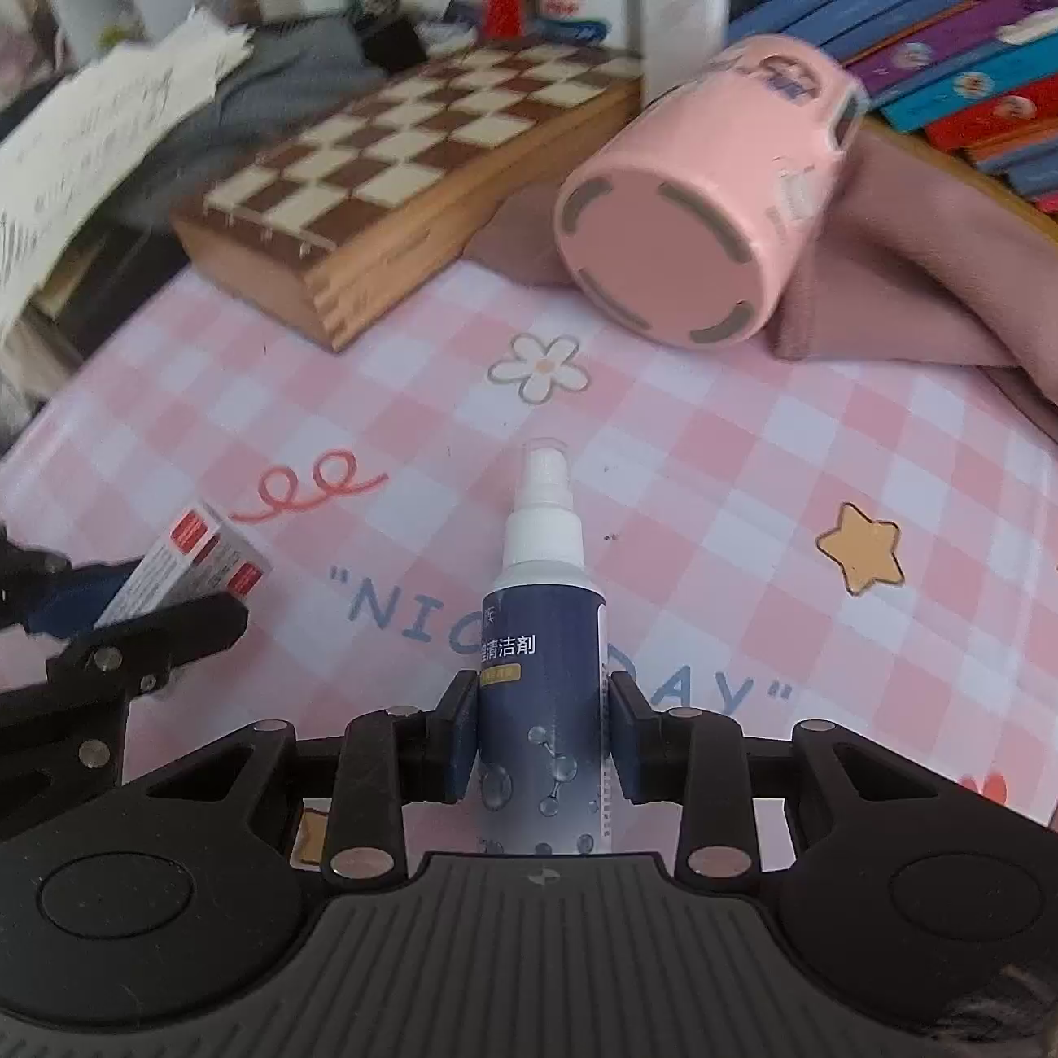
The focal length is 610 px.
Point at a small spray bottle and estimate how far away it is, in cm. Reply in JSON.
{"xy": [544, 769], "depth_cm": 11.9}
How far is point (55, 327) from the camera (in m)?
0.29
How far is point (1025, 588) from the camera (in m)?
0.18
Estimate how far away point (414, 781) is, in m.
0.10
